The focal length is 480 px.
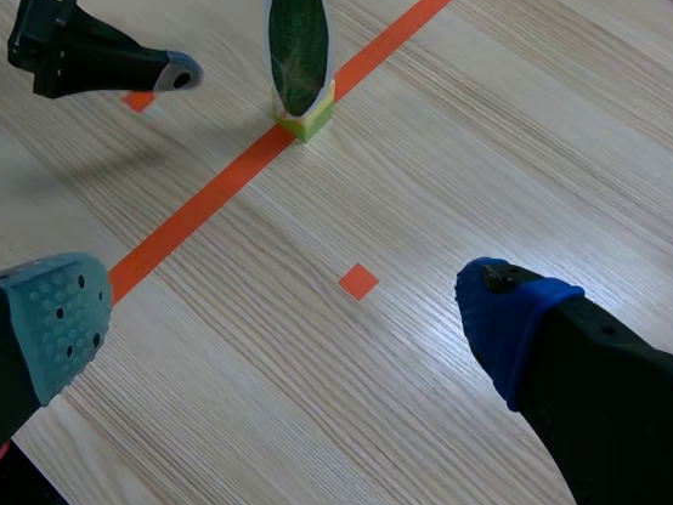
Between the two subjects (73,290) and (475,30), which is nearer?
(73,290)

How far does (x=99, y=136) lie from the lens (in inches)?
13.45

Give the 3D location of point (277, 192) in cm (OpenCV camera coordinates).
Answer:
(-4.2, -4.2, 33.6)

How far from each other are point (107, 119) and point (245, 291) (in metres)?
0.171

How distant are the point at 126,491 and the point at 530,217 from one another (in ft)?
1.030

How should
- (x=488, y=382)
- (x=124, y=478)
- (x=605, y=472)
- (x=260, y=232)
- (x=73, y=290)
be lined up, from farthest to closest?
(x=260, y=232) > (x=488, y=382) > (x=124, y=478) > (x=73, y=290) > (x=605, y=472)

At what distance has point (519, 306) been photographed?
9.4cm

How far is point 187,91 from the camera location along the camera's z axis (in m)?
0.361

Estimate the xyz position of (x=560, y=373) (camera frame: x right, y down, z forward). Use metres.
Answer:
(0.040, 0.022, 0.085)

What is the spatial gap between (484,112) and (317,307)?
0.205 meters

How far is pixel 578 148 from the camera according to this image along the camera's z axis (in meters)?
0.368

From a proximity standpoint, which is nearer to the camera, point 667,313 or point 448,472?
point 448,472

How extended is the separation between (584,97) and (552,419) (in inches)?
14.75

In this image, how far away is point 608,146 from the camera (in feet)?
1.218

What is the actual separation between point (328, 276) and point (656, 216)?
0.813ft

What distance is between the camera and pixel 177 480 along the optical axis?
0.868 ft

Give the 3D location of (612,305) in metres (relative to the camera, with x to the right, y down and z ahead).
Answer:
(0.188, 0.036, 0.324)

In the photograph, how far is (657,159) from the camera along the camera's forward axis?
1.215 feet

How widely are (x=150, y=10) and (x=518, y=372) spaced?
1.358 ft

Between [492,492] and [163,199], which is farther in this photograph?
[163,199]

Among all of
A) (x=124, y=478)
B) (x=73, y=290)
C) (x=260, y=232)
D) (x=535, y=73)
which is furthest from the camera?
(x=535, y=73)

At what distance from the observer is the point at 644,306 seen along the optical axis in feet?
1.065

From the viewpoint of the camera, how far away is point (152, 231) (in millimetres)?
318
